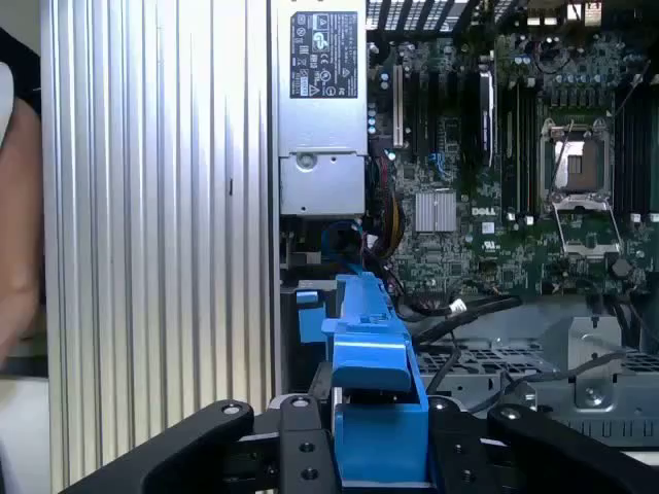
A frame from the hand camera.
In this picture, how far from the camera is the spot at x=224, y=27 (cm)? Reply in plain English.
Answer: The spot at x=224, y=27 lies at roughly 46.5 centimetres from the camera.
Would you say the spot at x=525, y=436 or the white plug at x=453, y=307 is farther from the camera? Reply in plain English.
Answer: Out of the spot at x=525, y=436 and the white plug at x=453, y=307, the one further from the camera is the white plug at x=453, y=307.
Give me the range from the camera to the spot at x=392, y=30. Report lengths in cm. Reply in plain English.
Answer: The depth of the spot at x=392, y=30 is 42.4 centimetres.
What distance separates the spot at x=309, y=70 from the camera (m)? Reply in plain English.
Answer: The depth of the spot at x=309, y=70 is 0.297 metres.
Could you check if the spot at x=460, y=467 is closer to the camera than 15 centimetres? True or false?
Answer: true
